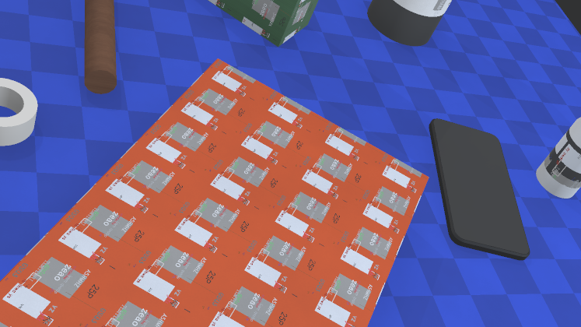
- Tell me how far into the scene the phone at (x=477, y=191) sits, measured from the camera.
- I'd say 70.3cm.
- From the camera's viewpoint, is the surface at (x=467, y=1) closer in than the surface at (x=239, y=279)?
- no
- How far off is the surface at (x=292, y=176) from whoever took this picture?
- The camera is 56.8cm from the surface at (x=292, y=176).
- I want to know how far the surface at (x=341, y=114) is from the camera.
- Its depth is about 72.7cm.
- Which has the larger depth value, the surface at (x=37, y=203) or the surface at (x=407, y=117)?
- The surface at (x=407, y=117) is the farther one.
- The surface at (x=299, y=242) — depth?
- The camera is 52.6cm from the surface at (x=299, y=242).
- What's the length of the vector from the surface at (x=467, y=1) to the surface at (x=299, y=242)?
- It comes to 55.8cm.
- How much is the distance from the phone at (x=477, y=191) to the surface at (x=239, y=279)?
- roughly 29.6cm
